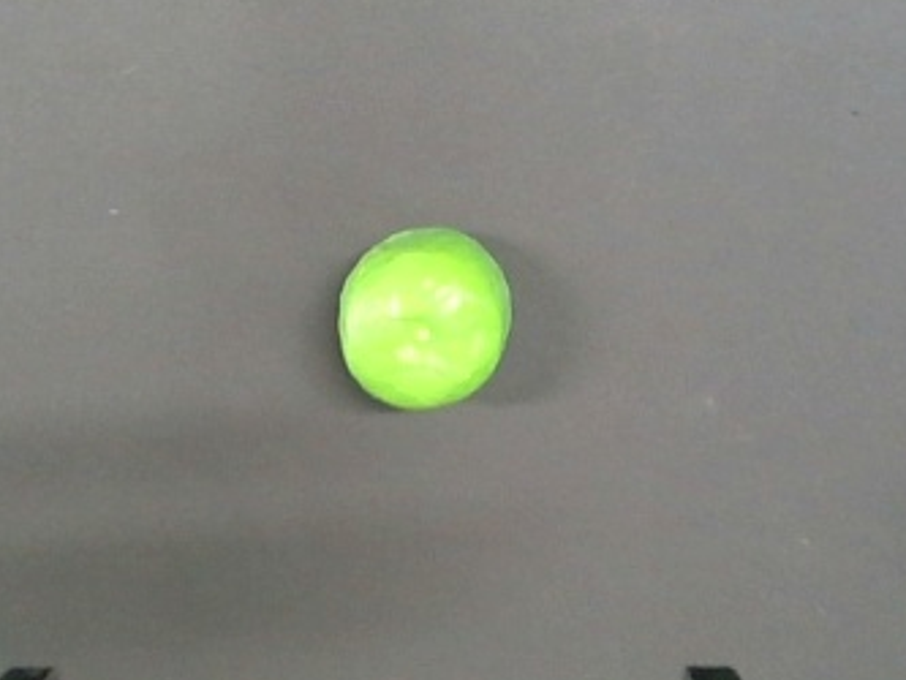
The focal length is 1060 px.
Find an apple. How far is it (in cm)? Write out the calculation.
Pixel: (425, 319)
Edge pixels: (425, 229), (425, 409)
Span in pixels = 409 - 229 = 180 px
True span ≈ 7.5 cm
Depth = focal length × true span / span in pixels = 1060 × 7.5 / 180 = 44.2 cm
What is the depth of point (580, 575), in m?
0.515
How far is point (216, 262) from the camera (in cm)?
48.7
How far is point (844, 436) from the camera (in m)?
0.498
